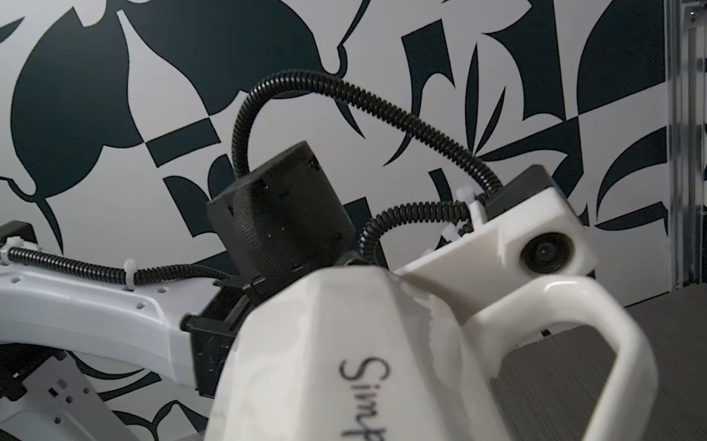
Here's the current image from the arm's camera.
| the spot at (21, 404) vs the spot at (474, 110) farther | the spot at (474, 110) |
| the spot at (66, 78) vs the spot at (533, 234) farther | the spot at (66, 78) |
| the spot at (400, 86) camera depth | 64.1cm |
| distance from camera to the spot at (490, 133) | 66.6cm |
| 3D distance between the spot at (474, 110) and the spot at (66, 78) | 53.6cm |
| depth reading for the spot at (408, 49) | 62.8cm |
